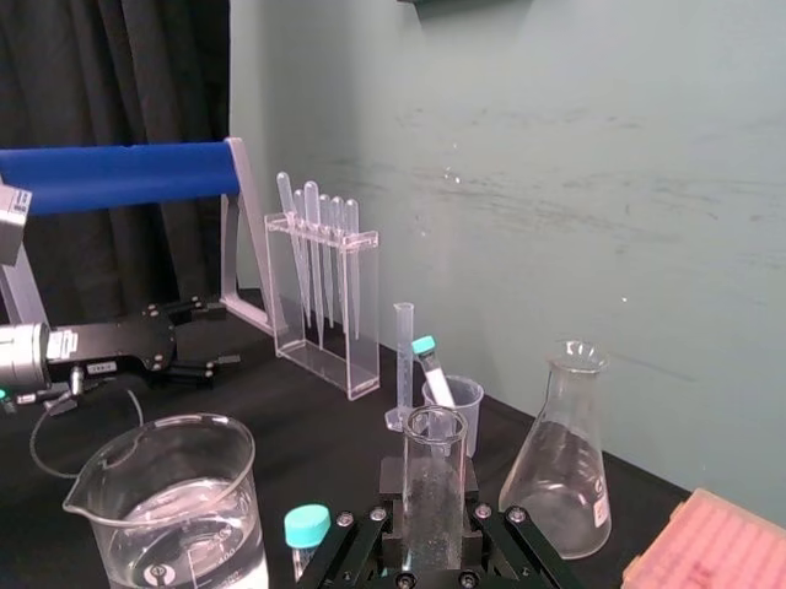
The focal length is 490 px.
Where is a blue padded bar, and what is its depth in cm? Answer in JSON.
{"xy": [69, 178], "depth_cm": 53.8}
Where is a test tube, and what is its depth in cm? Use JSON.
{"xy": [437, 528], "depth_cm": 14.1}
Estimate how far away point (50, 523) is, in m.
0.39
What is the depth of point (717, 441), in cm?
64.4
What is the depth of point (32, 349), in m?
0.38
